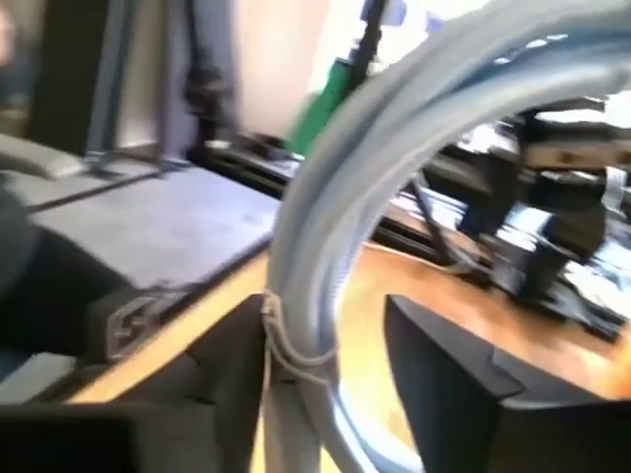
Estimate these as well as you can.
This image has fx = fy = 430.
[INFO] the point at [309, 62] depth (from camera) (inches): 126.1
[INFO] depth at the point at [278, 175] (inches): 30.4
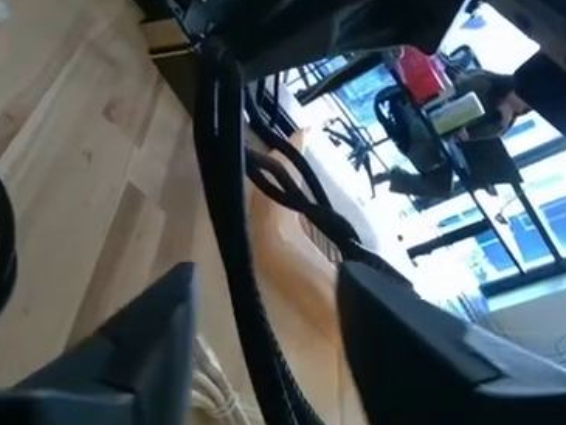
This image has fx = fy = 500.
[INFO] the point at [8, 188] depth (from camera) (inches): 11.4
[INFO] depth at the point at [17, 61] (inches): 13.2
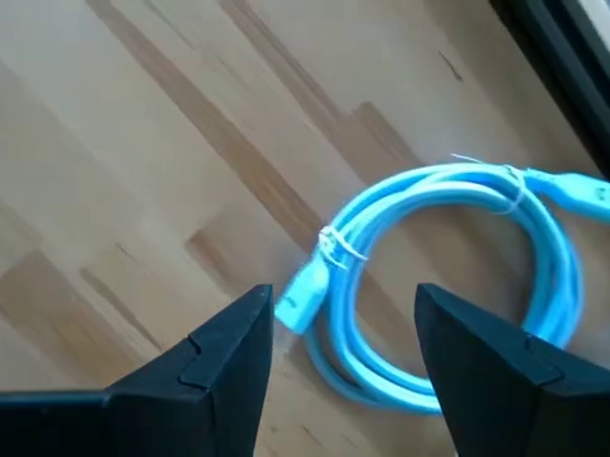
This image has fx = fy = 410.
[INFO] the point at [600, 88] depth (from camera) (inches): 7.4
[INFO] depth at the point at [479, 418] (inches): 2.9
